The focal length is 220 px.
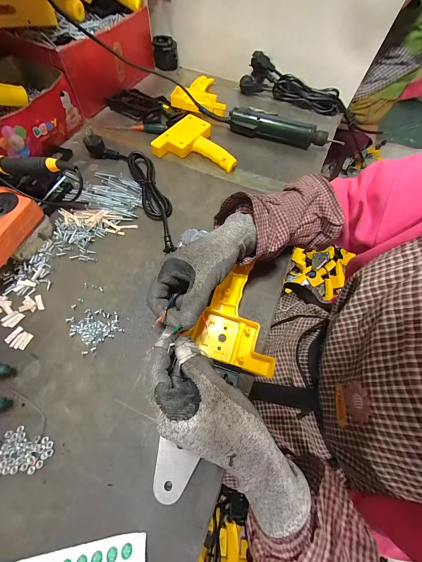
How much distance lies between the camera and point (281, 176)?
1.485 feet

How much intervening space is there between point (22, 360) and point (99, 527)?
197 mm

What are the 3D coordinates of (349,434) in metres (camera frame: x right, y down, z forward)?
(0.153, 0.169, 0.244)

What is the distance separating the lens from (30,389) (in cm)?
26.2

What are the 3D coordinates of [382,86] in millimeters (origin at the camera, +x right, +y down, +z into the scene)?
(656, -746, 850)

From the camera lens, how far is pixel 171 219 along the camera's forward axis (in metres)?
0.391

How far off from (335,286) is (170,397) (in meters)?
1.114

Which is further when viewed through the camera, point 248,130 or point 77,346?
point 248,130

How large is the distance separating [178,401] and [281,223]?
0.747 ft

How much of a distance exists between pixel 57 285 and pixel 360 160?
2.001 meters

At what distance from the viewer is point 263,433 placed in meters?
0.175

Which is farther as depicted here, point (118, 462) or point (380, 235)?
point (380, 235)

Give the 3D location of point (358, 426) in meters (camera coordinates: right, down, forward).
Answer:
(0.153, 0.152, 0.231)

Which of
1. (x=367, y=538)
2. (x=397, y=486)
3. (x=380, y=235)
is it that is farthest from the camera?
(x=380, y=235)

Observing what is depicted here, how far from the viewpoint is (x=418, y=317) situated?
0.678ft

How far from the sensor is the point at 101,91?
1.740 feet

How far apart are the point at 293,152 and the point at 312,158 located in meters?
0.046

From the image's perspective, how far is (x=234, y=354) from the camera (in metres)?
0.286

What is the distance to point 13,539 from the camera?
20.3cm

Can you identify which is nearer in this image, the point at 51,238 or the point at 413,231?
the point at 413,231

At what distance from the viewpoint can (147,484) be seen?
0.747 feet

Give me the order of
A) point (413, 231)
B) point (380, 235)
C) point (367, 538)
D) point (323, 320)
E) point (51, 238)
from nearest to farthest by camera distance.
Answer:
point (367, 538) < point (413, 231) < point (380, 235) < point (51, 238) < point (323, 320)

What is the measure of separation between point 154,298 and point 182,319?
0.122ft
